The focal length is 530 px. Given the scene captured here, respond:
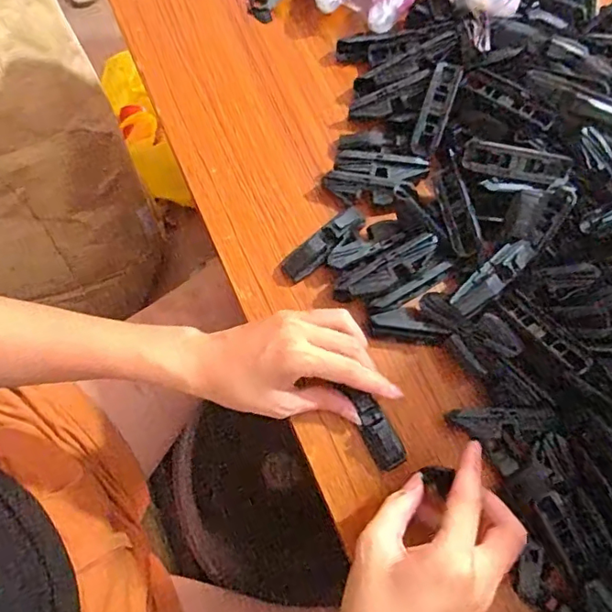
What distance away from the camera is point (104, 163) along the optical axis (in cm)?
75.5

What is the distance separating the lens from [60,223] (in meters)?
0.779

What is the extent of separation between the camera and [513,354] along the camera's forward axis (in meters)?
0.360

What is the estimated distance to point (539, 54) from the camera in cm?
40.2

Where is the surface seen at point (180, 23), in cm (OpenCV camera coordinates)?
(-10.9, -24.7, 45.4)

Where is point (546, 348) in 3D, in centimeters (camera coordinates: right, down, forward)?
(15.8, 2.8, 35.3)

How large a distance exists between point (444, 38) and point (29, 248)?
678 mm

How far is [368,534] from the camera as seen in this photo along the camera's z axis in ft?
0.983

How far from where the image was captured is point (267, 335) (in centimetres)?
33.6

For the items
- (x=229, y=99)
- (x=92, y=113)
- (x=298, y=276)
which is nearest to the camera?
(x=298, y=276)

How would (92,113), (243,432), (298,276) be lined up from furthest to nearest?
(92,113)
(243,432)
(298,276)

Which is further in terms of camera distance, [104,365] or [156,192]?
[156,192]

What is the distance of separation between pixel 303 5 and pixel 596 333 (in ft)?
1.141

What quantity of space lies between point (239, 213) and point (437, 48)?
20.1 cm

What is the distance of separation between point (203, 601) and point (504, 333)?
0.430 meters

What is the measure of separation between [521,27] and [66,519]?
539 mm

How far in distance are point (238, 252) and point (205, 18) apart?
8.76 inches

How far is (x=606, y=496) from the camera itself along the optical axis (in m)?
0.338

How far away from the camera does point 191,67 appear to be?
17.34 inches

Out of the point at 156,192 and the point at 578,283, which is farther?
the point at 156,192

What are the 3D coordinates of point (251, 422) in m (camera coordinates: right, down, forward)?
(-0.065, 0.138, 0.624)

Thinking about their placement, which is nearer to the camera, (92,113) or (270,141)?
(270,141)

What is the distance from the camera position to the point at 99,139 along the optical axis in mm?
730
